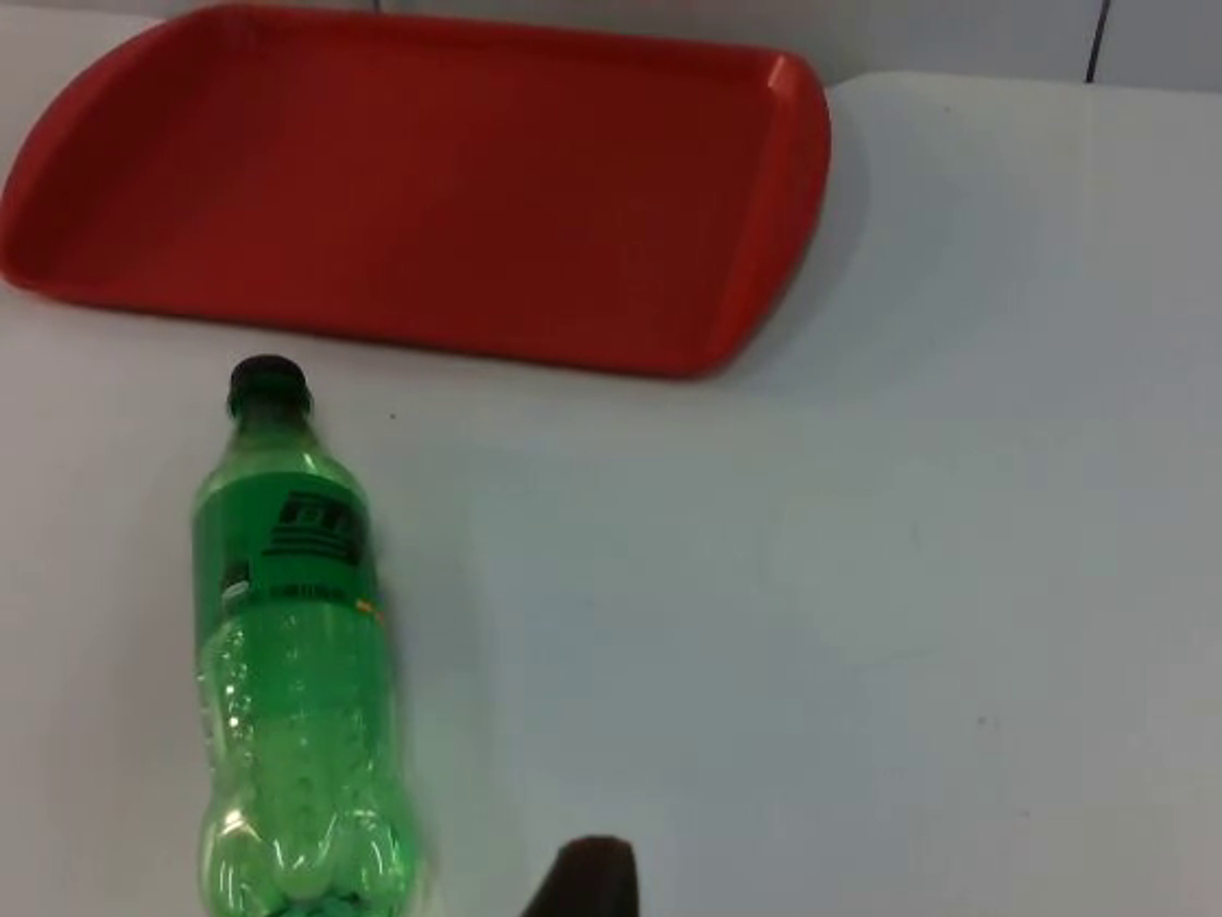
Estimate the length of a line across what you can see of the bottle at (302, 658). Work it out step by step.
Actual size ≈ 5.9 cm
Edge pixels: (196, 661), (388, 656)
Apparent size = √((388 - 196)² + (661 - 656)²) = 192 px
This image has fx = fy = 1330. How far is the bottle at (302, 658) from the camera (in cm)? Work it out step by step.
Distance = focal length · actual size / apparent size = 1330 · 5.9 / 192 = 40.9 cm
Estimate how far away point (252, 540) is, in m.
0.44
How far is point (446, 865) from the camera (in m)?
0.43
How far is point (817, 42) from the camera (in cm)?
72.8
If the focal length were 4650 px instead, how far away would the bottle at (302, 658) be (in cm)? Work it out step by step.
Distance = focal length · actual size / apparent size = 4650 · 5.9 / 192 = 142.9 cm
